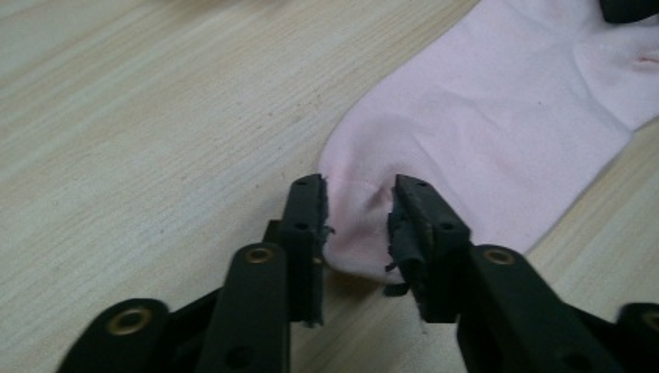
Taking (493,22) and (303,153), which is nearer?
(303,153)

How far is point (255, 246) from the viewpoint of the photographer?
7.1 cm

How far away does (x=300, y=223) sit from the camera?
73 mm

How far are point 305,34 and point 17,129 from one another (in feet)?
0.364

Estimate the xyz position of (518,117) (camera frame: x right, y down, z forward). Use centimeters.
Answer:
(6.6, -2.4, 11.7)

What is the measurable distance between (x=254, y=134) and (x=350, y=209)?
5.1cm

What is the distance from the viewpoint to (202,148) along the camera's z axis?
0.121 metres

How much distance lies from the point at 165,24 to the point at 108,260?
0.095 metres

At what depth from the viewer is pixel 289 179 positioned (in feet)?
0.392

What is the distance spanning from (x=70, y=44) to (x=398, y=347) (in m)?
0.164

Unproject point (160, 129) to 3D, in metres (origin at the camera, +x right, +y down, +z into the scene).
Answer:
(-0.061, -0.021, 0.122)

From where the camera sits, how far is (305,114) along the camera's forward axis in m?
0.128

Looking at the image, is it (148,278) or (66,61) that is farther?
(66,61)

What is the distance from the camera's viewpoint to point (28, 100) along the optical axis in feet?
0.400

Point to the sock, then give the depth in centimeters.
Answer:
[498, 117], 11.6 centimeters

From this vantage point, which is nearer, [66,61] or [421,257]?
[421,257]

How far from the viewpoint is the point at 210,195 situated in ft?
0.379

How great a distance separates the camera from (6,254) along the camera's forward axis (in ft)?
0.343
